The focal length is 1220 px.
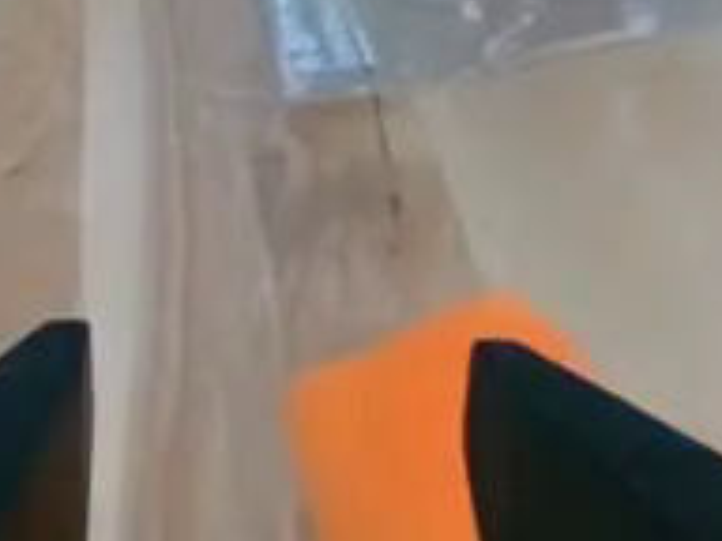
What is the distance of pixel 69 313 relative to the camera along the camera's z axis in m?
0.269

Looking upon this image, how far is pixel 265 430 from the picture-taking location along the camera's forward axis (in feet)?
0.784

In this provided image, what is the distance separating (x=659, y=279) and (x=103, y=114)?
0.152 meters

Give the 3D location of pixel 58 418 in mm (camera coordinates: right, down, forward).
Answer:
(-21, 10, 84)

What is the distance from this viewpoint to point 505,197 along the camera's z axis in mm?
280

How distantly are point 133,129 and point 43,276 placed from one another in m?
0.055

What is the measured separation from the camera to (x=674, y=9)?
0.324 meters

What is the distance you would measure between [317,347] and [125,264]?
54 mm

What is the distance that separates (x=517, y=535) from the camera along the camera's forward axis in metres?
0.097

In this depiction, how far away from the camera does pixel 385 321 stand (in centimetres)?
25.6

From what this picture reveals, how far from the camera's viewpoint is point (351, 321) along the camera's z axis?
0.845 ft

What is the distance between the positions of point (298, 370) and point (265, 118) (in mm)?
88

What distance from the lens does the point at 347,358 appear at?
251 millimetres

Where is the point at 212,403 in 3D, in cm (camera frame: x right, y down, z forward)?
(-3.1, 2.7, 24.5)

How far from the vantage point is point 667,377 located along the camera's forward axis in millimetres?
238

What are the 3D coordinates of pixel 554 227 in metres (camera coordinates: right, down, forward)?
(0.040, -0.010, 0.271)
